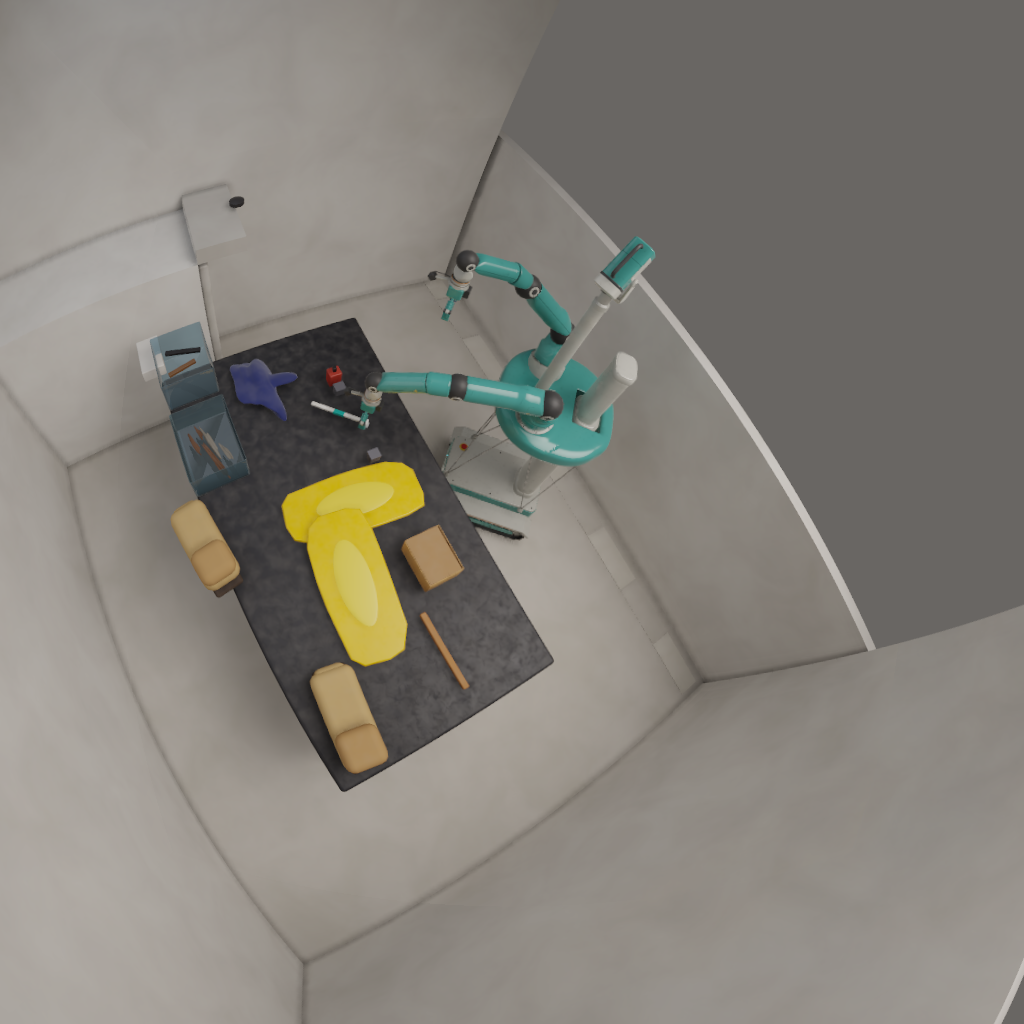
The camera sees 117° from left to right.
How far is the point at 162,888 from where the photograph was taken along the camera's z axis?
100.8 centimetres

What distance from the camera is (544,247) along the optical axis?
2.506 m

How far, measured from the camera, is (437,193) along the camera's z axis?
254.3cm

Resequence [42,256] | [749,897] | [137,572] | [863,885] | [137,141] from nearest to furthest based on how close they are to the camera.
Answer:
[863,885]
[749,897]
[137,141]
[42,256]
[137,572]

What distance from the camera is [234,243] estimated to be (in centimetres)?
162.7

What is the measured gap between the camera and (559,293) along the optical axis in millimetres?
2580

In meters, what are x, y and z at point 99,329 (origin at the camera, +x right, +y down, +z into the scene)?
(-1.720, -0.761, 1.499)

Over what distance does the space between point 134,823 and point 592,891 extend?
5.287 ft

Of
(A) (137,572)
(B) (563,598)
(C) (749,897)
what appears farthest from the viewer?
(B) (563,598)

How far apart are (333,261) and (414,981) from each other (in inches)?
139.97

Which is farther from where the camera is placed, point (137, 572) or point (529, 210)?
point (529, 210)

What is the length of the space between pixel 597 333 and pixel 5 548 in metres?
2.782

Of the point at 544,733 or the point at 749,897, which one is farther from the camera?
the point at 544,733

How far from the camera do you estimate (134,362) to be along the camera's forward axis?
1.794 meters

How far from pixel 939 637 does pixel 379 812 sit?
2.547 m

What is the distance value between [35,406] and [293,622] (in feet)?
5.515

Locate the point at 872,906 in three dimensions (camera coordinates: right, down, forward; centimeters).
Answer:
(81.5, 89.1, 67.1)

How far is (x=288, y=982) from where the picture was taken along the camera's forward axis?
1270mm

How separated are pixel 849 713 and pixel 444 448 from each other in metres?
2.415

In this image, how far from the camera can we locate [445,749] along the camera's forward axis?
7.303 feet

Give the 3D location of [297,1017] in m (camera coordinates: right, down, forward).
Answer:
(-0.816, 1.923, 1.081)

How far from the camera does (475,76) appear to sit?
6.034ft

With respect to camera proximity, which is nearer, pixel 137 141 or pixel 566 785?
pixel 137 141
